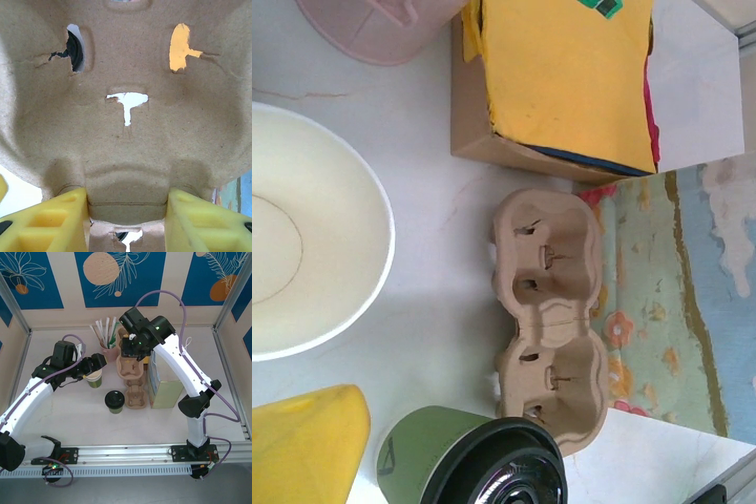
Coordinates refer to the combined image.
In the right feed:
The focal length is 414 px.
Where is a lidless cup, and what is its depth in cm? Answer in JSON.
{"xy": [293, 264], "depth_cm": 23.6}
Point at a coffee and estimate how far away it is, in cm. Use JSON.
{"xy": [477, 464], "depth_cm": 20.0}
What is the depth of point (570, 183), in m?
0.416
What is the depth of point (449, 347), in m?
0.319
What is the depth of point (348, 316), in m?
0.158
